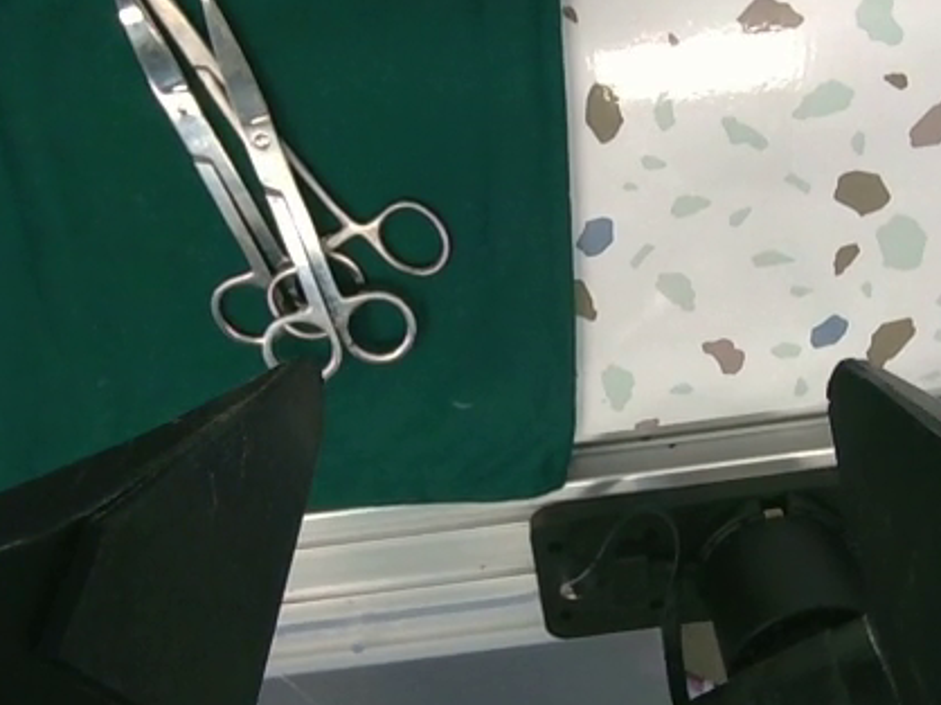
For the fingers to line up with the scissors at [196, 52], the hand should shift 119 millimetres left.
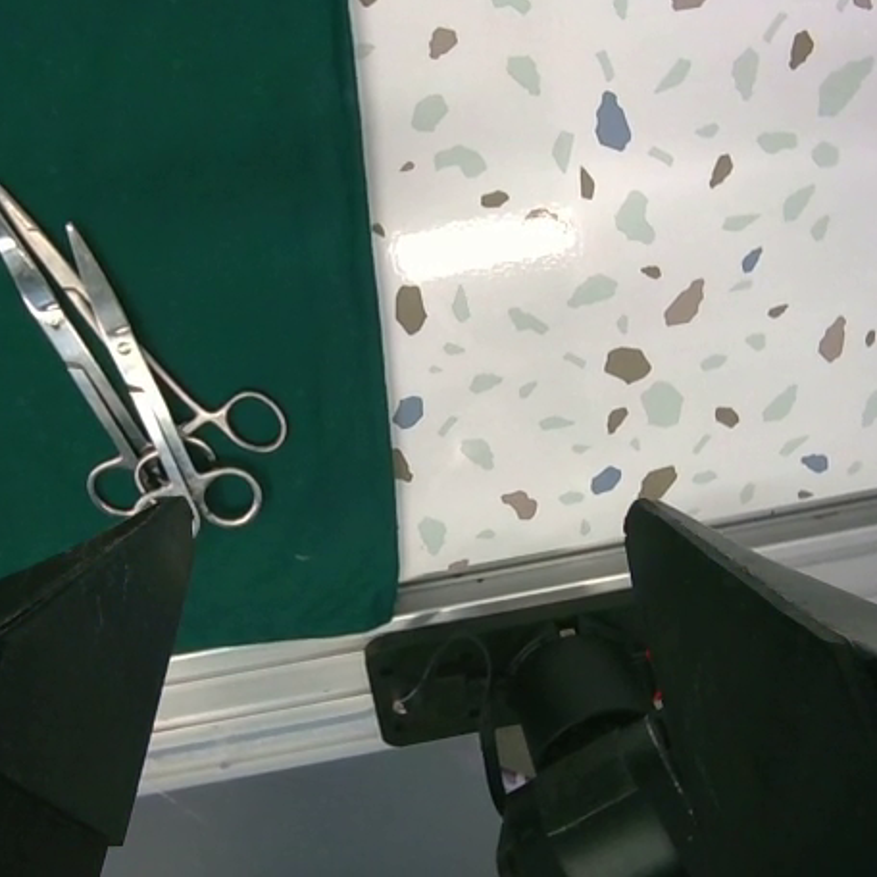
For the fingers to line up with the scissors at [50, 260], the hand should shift 132 millimetres left.
